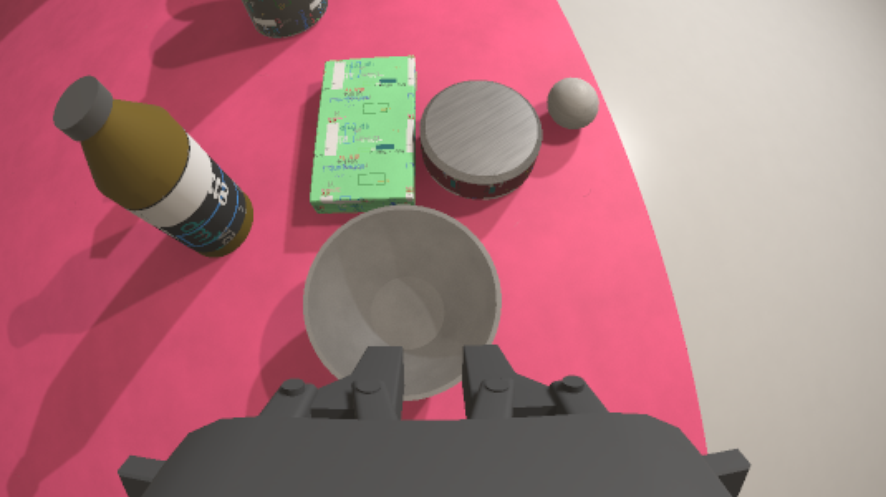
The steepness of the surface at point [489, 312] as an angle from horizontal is 67°.
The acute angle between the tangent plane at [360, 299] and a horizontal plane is 50°.
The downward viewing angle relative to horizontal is 73°.
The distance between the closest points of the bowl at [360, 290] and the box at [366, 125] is 2.7 cm.
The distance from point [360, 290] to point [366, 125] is 11.9 cm.
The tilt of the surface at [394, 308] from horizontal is 0°.
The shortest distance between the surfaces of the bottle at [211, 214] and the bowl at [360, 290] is 7.8 cm.
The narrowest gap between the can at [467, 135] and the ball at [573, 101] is 1.6 cm.
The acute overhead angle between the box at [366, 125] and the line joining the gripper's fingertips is 90°.
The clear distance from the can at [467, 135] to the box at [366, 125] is 0.5 cm.
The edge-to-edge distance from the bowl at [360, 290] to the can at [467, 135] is 3.9 cm.
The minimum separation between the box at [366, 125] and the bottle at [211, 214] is 5.1 cm.
